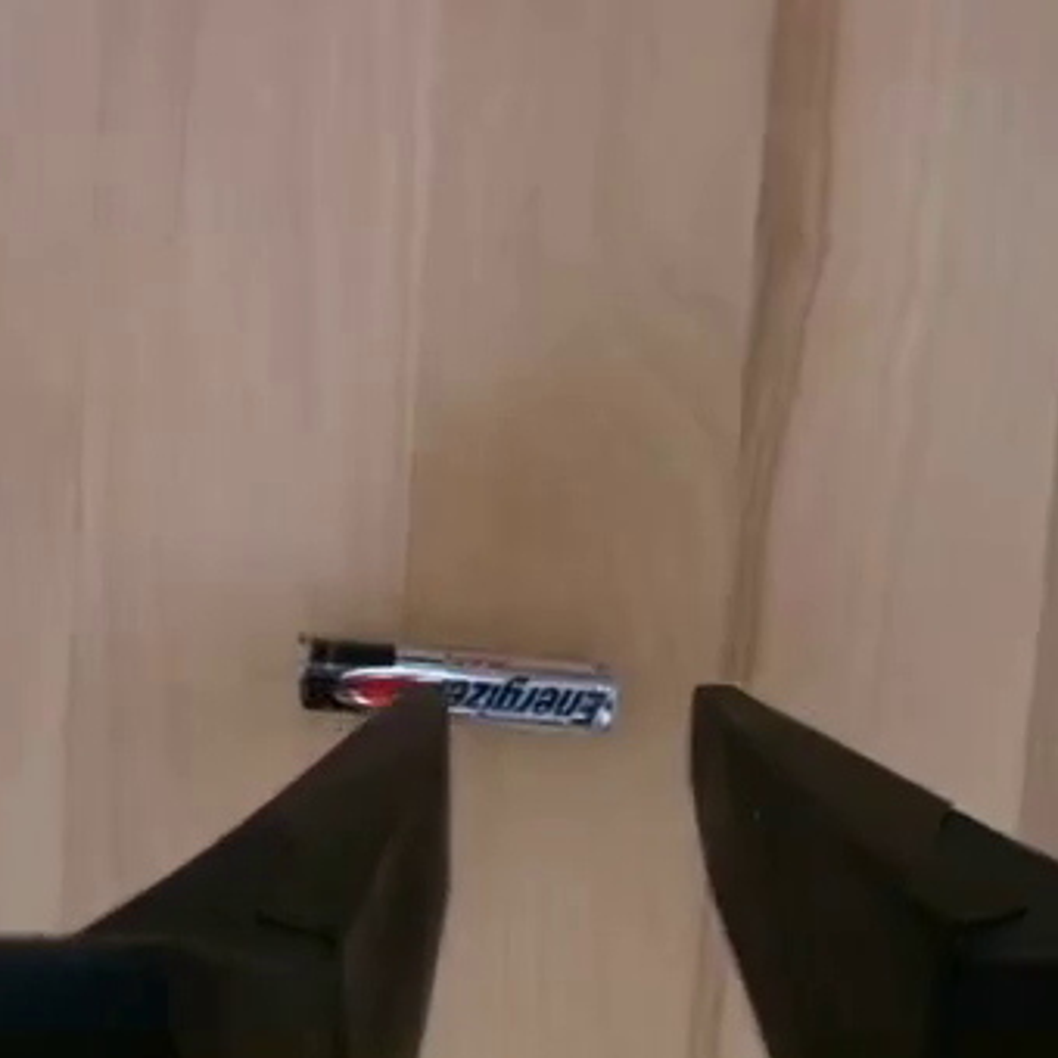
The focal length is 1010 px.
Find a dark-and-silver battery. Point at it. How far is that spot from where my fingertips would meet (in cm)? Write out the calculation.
Where the fingertips would meet: pixel (593, 731), depth ≈ 11.0 cm
Dark-and-silver battery: pixel (508, 689), depth ≈ 13.8 cm
Forward = object depth - fingertip depth = 13.8 - 11.0 = 2.8 cm
Right of the fingertips ≈ -0.9 cm
Down from the fingertips ≈ -0.1 cm
Total distance = √(forward² + right² + down²) = √(2.8² + (-0.9)² + (-0.1)²) = 2.9 cm
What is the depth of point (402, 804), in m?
0.075
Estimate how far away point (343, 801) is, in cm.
7.5
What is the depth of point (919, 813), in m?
0.075
